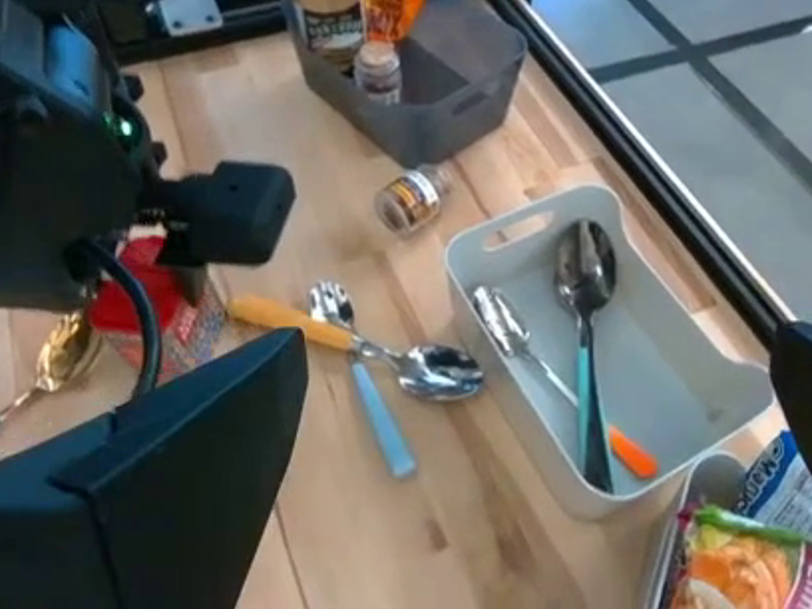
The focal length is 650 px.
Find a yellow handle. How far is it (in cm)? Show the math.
Location: (251, 311)
Endpoints: (229, 302), (353, 339)
Apparent span = √((353 - 229)² + (339 - 302)²) = 129 px
Physical span ≈ 9.5 cm
Depth = focal length · physical span / apparent span = 650 · 9.5 / 129 = 47.9 cm
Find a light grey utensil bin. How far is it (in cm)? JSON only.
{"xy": [681, 397], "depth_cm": 45.5}
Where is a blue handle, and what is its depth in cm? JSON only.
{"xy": [403, 464], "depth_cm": 40.0}
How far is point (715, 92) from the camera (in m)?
1.99
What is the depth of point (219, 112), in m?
0.59
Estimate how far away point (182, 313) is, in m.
0.39
